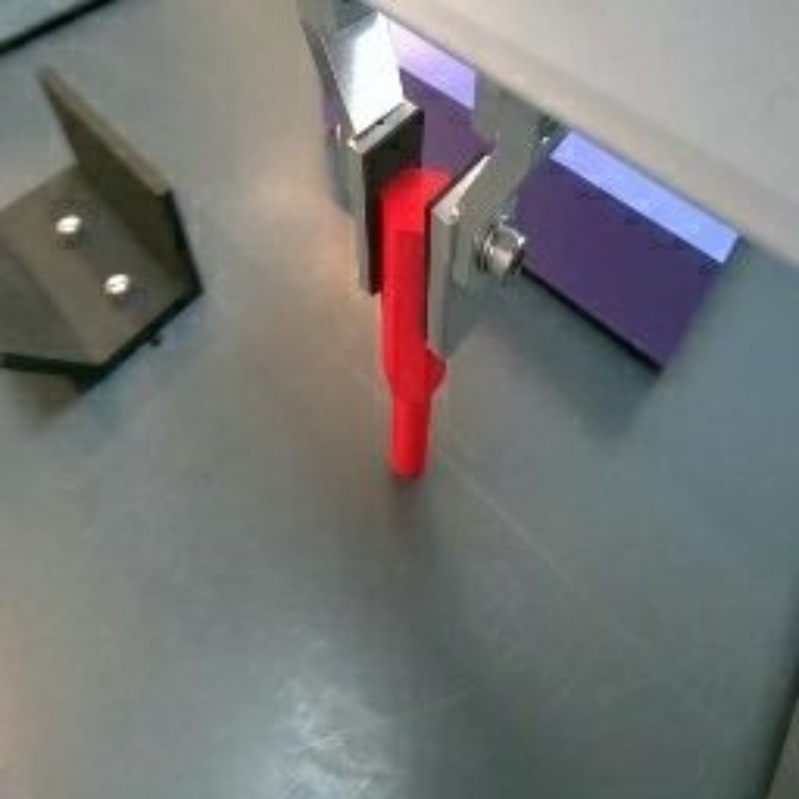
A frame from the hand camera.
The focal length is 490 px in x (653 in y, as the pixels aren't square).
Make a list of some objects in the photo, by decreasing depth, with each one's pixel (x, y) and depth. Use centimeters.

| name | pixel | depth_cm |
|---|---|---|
| black metal bracket | [95, 260] | 25.4 |
| purple block | [607, 238] | 21.2 |

